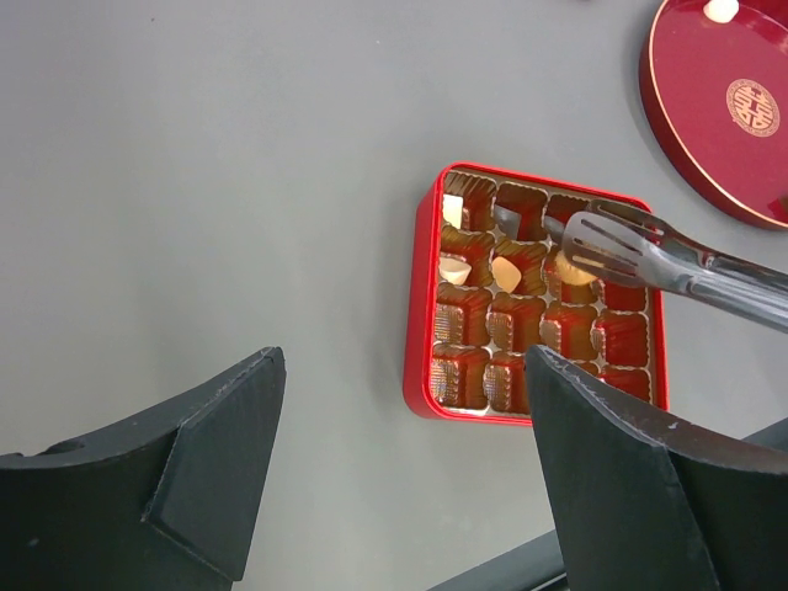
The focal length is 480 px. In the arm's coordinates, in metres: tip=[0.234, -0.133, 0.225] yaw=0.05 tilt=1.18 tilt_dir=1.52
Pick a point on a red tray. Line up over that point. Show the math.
Red tray: at (472, 331)
Where the gripper would land: (334, 405)
Error right in the picture ≈ 0.103 m
Error up in the picture ≈ 0.057 m
Picture right, in the arm's axes = (cos(yaw), sin(yaw)) = (cos(0.05), sin(0.05)) = (0.999, 0.050)
Picture up, in the arm's axes = (-sin(yaw), cos(yaw)) = (-0.050, 0.999)
Move = error right · picture right + error up · picture up = 0.103 · (0.999, 0.050) + 0.057 · (-0.050, 0.999) = (0.100, 0.062) m
Goal = tip + move = (0.234, -0.133) + (0.100, 0.062) = (0.334, -0.071) m
Distance to move = √(0.100² + 0.062²) = 0.118 m
Already lined up (within 0.02 m)? 0.118 ≥ 0.02, so no
